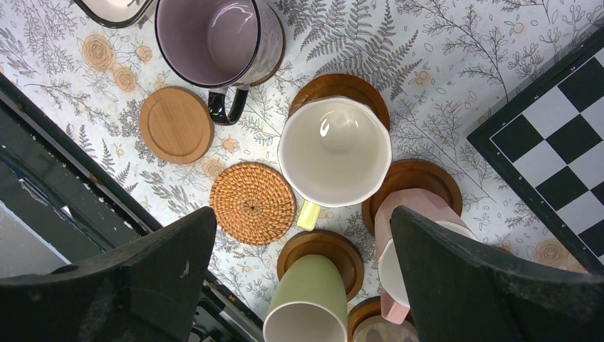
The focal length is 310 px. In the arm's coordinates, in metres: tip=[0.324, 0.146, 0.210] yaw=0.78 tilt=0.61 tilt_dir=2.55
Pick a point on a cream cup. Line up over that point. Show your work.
Cream cup: at (333, 151)
Going straight down, the gripper lands at: (328, 146)
Gap right in the image ≈ 0.005 m
Gap up in the image ≈ -0.005 m
Image right, in the arm's axes = (cos(yaw), sin(yaw)) = (cos(0.78), sin(0.78)) = (0.711, 0.703)
Image up, in the arm's axes = (-sin(yaw), cos(yaw)) = (-0.703, 0.711)
Move = gap right × image right + gap up × image up = 0.005 × (0.711, 0.703) + (-0.005) × (-0.703, 0.711) = (0.007, 0.000) m
New position = tip + move = (0.324, 0.146) + (0.007, 0.000) = (0.331, 0.146) m
Length of the move = √(0.007² + 0.000²) = 0.007 m
Already lined up (within 0.02 m)? 0.007 < 0.02, so yes
